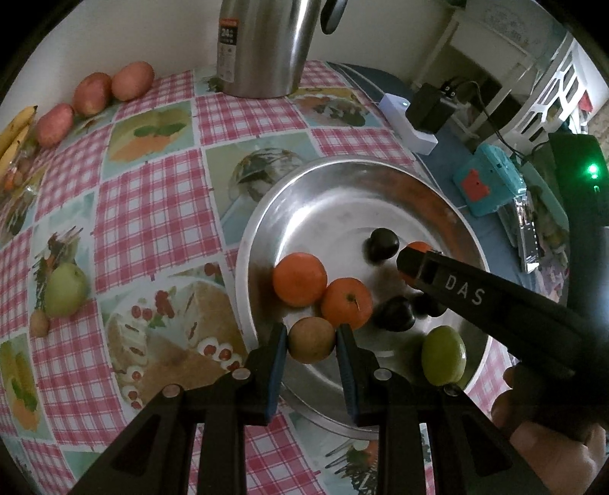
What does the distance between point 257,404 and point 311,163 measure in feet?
0.55

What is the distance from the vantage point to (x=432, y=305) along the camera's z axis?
0.573ft

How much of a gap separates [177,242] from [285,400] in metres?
0.14

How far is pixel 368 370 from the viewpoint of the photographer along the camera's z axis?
0.08 m

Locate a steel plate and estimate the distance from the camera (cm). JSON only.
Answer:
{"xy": [343, 179], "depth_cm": 19.3}

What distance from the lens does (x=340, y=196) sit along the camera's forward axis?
200 millimetres

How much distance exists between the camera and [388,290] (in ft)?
0.62

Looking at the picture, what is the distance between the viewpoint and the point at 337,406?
131 millimetres

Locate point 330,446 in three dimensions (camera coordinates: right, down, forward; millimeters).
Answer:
(16, 130, 134)

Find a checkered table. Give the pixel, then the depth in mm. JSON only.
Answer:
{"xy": [152, 198], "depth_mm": 167}

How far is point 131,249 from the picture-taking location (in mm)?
150

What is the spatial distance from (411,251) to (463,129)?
44.6 cm

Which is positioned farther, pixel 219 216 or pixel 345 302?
pixel 219 216

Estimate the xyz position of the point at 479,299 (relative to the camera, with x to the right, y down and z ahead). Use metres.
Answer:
(0.056, 0.010, 0.062)

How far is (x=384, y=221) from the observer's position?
0.686ft

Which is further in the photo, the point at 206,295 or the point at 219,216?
the point at 219,216

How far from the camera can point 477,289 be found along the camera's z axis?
0.207 ft

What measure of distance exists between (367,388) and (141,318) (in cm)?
15.7

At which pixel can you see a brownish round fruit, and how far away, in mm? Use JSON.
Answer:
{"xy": [310, 340], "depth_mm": 112}

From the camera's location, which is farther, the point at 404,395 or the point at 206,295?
the point at 206,295
